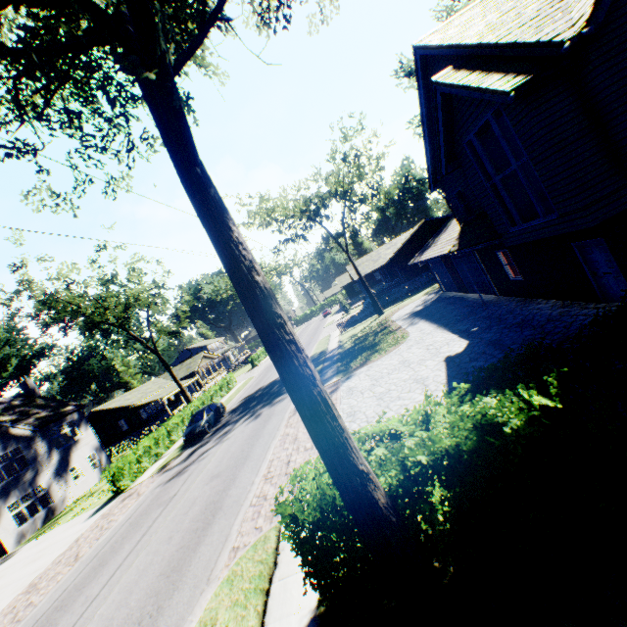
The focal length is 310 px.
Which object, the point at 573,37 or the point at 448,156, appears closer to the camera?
the point at 573,37

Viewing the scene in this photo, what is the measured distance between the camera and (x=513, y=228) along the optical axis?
1073 cm

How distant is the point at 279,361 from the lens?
4418 mm

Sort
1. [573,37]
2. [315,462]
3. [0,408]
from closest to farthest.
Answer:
1. [315,462]
2. [573,37]
3. [0,408]

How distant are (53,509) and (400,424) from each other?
3258 cm

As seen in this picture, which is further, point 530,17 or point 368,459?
point 530,17

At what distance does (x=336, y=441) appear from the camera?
172 inches

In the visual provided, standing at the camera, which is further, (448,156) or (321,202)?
(321,202)

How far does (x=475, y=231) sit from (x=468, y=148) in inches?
176

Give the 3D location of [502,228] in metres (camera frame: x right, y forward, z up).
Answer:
(6.84, 11.37, 3.07)

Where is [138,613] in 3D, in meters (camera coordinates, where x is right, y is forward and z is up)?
(-4.48, 8.03, -7.69)

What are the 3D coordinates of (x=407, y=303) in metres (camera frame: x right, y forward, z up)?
(9.34, 31.31, 1.03)

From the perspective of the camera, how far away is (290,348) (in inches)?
175

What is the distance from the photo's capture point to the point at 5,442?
80.2 feet

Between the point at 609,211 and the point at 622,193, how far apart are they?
19.0 inches

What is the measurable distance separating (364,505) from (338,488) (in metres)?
0.41

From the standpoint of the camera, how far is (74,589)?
11195 millimetres

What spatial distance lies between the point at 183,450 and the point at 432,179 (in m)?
23.5

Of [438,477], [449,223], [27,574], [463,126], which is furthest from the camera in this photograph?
[449,223]

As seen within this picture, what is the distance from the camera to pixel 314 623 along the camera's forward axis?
205 inches

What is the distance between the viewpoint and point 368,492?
4.37 metres

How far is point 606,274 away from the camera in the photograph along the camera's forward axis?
9711mm

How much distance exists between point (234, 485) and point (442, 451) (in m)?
10.3
